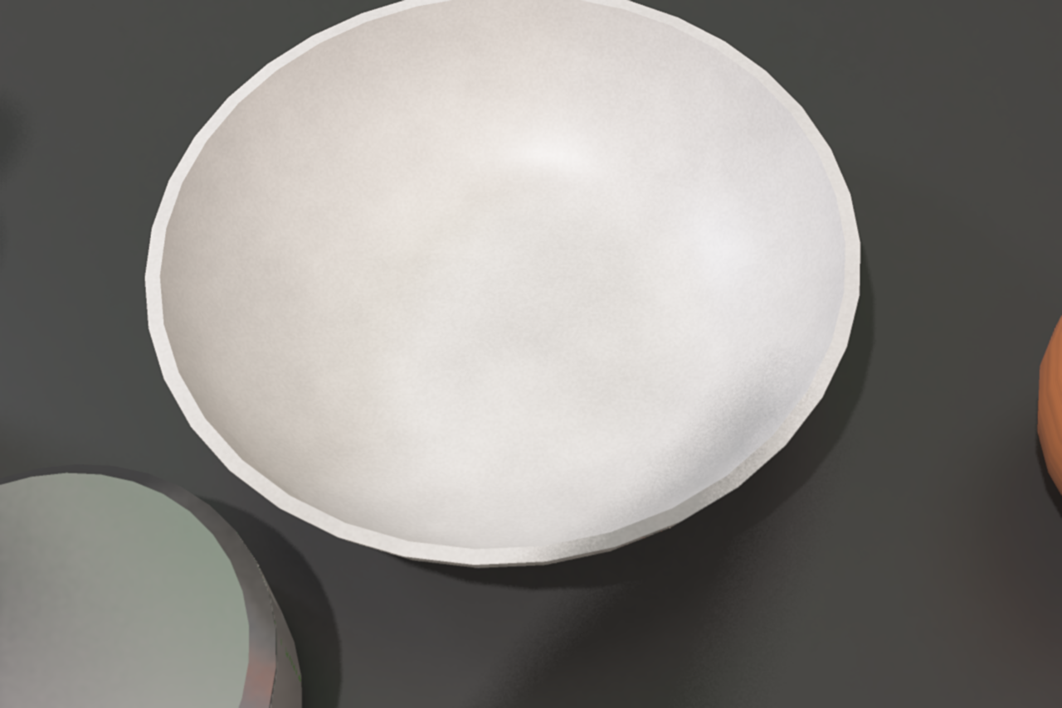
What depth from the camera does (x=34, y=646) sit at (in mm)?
245

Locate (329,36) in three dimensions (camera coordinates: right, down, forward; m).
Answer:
(-0.047, -0.074, 0.319)

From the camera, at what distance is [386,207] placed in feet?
1.09

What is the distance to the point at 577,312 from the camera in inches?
12.44

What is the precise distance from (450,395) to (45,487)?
0.09 metres

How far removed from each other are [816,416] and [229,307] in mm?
131

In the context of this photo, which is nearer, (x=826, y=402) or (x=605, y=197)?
(x=826, y=402)

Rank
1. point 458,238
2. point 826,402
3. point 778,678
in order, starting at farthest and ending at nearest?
point 458,238, point 826,402, point 778,678

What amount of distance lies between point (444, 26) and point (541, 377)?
89 millimetres

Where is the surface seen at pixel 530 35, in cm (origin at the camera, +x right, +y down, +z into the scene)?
(0.0, -7.6, 32.9)

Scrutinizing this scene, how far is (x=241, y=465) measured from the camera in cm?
25.9

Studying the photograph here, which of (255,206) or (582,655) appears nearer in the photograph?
(582,655)

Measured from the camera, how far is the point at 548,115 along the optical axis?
13.19 inches

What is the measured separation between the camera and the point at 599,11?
12.69 inches

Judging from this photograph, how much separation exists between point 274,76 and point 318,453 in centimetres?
8.9

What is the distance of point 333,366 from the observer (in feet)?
1.02

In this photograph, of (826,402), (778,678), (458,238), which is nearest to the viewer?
(778,678)

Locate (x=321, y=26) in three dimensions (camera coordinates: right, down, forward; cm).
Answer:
(-5.7, -8.9, 37.4)

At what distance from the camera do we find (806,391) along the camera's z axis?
0.27 meters

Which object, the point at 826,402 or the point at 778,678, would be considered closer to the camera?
the point at 778,678

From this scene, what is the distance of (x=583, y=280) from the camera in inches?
12.62

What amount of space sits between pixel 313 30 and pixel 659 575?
0.18m
